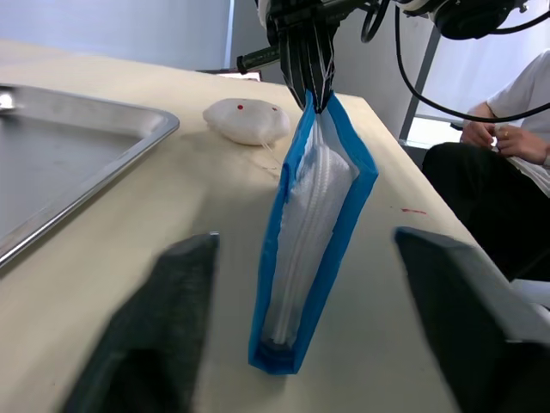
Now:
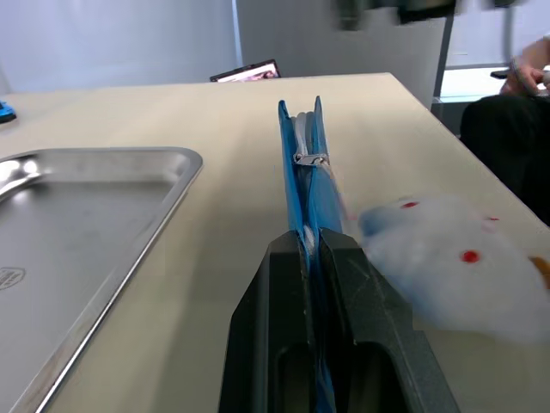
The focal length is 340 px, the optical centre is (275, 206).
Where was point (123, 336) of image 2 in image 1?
[81, 240]
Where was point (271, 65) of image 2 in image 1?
[257, 74]
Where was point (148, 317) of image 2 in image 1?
[107, 230]
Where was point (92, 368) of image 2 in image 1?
[47, 257]
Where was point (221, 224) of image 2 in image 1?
[187, 177]
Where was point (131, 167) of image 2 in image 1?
[109, 118]
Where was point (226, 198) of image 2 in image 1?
[195, 159]
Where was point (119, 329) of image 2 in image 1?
[78, 234]
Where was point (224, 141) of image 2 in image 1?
[201, 118]
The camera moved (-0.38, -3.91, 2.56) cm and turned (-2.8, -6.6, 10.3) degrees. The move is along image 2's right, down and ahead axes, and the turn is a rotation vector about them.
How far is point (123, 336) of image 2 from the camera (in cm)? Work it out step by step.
Same point in image 1: (81, 240)
Lens distortion: small
Without the rotation = (81, 240) rotated by (2.8, 6.6, -10.3) degrees = (138, 251)
Shift in y = 251 − 336 = -85 px
Pixels from centre = 251 − 206 = 45 px
Depth = (focal length × move down − pixels from centre × move ahead) ÷ shift = (340 × (-3.91) − 45 × 2.56) ÷ (-85) = (-1329.4 − 115.2) ÷ (-85) = -1444.6 ÷ (-85) = 17.0 cm
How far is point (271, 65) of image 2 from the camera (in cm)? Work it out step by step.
Same point in image 1: (257, 74)
Lens distortion: small
Without the rotation = (257, 74) rotated by (2.8, 6.6, -10.3) degrees = (271, 57)
Shift in y = 57 − 65 = -8 px, too small to triangulate
Estimated depth ≈ 107.0 cm
